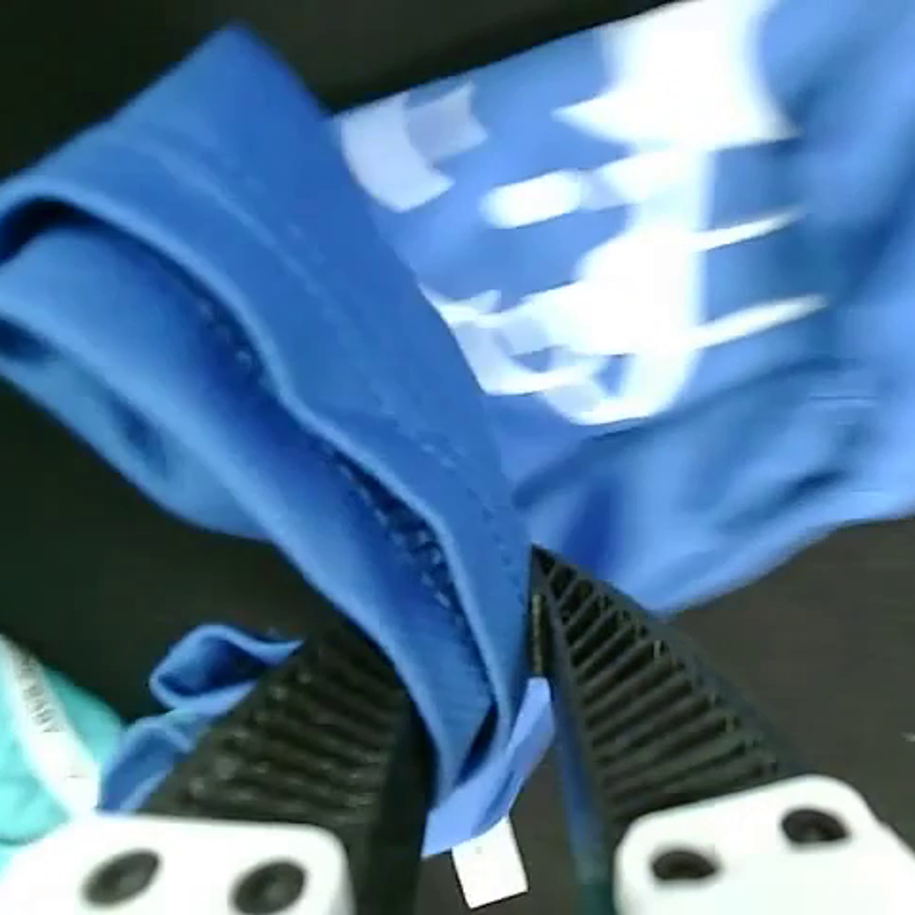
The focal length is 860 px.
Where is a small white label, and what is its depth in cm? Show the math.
Pixel: (488, 866)
Opposite edges: (458, 872), (520, 853)
Size in the image = sqrt((520 - 458)^2 + (872 - 853)^2) = 65 px
Physical size: about 1.8 cm
Distance = focal length * physical size / size in the image = 860 * 1.8 / 65 = 23.8 cm
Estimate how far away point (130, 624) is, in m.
0.23
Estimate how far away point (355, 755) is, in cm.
8.8
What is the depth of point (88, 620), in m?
0.23
